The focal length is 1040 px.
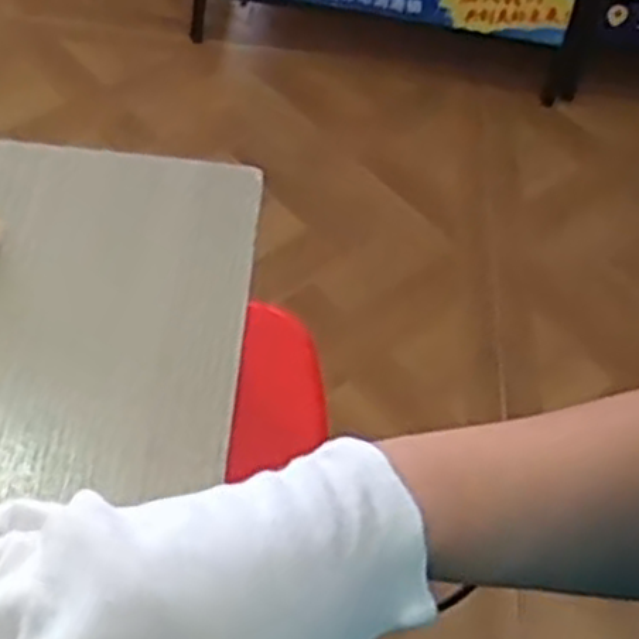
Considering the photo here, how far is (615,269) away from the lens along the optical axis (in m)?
1.513

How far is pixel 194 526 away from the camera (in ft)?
0.938

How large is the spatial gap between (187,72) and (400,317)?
1.733 ft

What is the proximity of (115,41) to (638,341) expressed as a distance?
898 mm

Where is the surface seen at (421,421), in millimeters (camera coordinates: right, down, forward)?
(124, 124, 1284)

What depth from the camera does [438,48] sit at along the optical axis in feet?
5.263

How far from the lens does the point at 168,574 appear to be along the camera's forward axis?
26.7cm

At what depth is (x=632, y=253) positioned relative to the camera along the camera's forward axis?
153.4cm

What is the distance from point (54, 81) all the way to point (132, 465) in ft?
4.134

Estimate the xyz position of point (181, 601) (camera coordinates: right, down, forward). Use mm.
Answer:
(-35, 72, 266)

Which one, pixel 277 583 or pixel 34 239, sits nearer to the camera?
pixel 277 583

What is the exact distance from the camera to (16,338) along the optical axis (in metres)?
0.380

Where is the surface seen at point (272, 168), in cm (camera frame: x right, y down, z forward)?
(-7.0, -22.0, 151.2)

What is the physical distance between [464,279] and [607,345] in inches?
8.79

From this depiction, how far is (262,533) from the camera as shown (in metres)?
0.287

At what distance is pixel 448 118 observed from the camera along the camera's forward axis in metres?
1.587

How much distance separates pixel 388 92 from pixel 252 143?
0.738ft

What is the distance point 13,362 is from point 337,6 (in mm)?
1319

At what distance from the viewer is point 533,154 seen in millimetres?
1579
